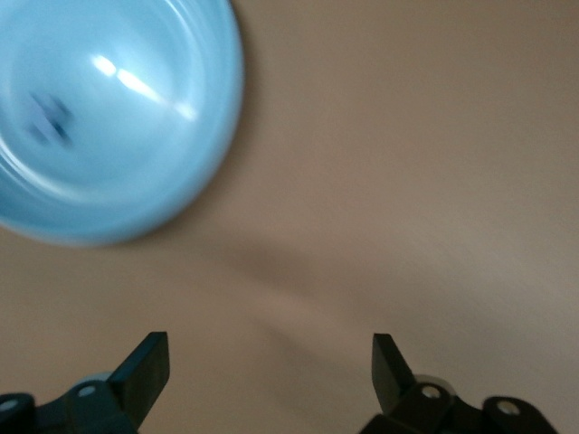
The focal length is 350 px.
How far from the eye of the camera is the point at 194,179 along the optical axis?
0.209m

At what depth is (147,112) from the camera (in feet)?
0.711

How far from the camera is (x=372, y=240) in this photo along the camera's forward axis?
0.226 meters

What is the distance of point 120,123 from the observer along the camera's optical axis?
218 mm

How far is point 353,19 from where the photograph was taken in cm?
21.5

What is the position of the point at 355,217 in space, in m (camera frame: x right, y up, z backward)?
(0.040, 0.002, -0.225)

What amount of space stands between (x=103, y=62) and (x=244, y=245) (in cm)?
14.4

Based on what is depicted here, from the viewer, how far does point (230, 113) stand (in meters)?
0.205

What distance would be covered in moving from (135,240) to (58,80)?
110 mm

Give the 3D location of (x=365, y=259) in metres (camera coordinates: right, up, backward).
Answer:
(0.047, -0.025, -0.227)

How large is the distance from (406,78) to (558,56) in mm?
94

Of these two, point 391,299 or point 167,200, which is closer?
point 167,200

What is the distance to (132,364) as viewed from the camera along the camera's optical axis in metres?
0.121

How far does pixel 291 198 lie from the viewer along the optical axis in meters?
0.225

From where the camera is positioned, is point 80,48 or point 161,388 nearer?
point 161,388

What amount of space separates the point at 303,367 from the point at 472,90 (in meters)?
0.209

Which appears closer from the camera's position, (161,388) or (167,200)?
(161,388)

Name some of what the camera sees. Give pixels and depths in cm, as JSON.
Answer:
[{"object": "blue plate", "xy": [135, 135], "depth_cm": 21.8}]
